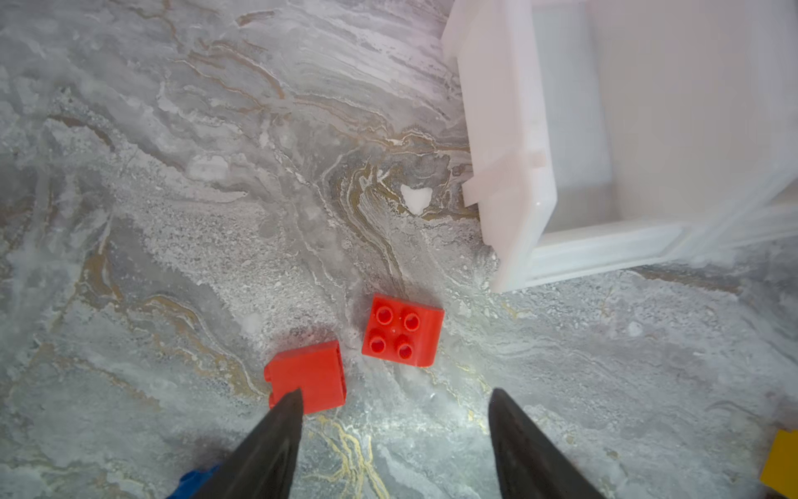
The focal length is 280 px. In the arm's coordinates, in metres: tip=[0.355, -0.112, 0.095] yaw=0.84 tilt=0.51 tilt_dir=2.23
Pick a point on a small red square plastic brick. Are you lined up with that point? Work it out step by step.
Small red square plastic brick: at (309, 368)
Spot straight below the gripper: (381, 345)
Offset right in the image ≈ -0.041 m
Offset up in the image ≈ -0.014 m
Image right, in the arm's axes = (cos(yaw), sin(yaw)) = (cos(0.84), sin(0.84)) = (0.667, 0.745)
Image up, in the arm's axes = (-sin(yaw), cos(yaw)) = (-0.745, 0.667)
Move = offset right · image right + offset up · image up = -0.041 · (0.667, 0.745) + (-0.014) · (-0.745, 0.667) = (-0.017, -0.040) m
Target = tip + move = (0.355, -0.112) + (-0.017, -0.040) = (0.338, -0.152) m
Length of the move = √((-0.017)² + (-0.040)²) = 0.043 m
Lined up (within 0.02 m)? 0.043 ≥ 0.02, so no
